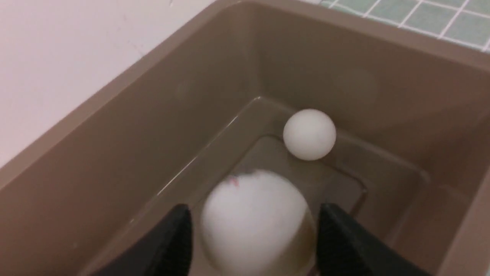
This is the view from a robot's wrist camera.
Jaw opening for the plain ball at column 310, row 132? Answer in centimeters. Looks like 4 centimeters.
